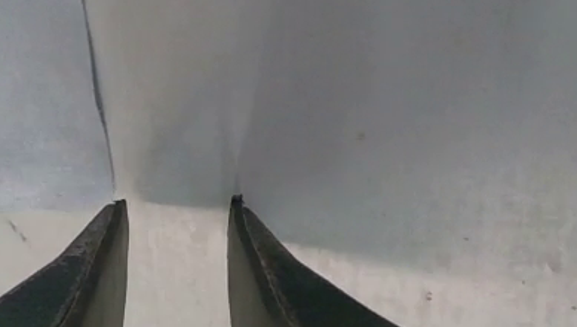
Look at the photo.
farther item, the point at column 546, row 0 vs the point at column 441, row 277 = point at column 441, row 277
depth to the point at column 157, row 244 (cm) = 16.1
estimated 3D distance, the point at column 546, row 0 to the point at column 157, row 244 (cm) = 10.1
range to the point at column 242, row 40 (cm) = 13.6
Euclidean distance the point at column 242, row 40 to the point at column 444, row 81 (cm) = 4.2
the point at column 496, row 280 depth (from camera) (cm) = 14.7
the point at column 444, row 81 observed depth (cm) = 13.3
